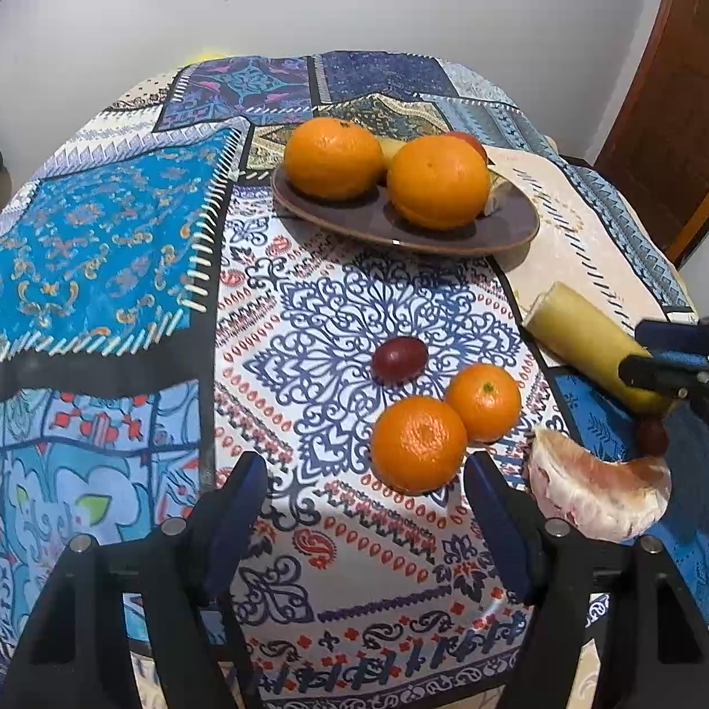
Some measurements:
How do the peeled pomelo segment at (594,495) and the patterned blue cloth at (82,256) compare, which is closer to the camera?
the peeled pomelo segment
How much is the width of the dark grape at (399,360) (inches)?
about 1.1 inches
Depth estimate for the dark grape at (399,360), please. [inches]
about 6.1 inches
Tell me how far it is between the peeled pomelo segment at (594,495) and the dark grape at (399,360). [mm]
about 106 millimetres
